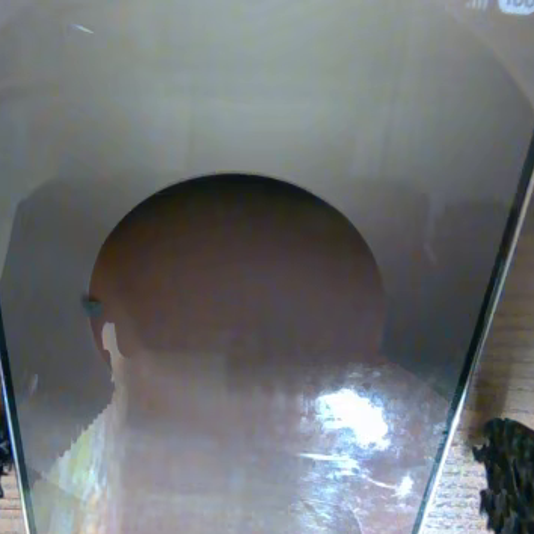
(1) Move the jaws to point at the phone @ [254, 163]: how far each way?
Solution: Right: 0 cm; up: 6 cm
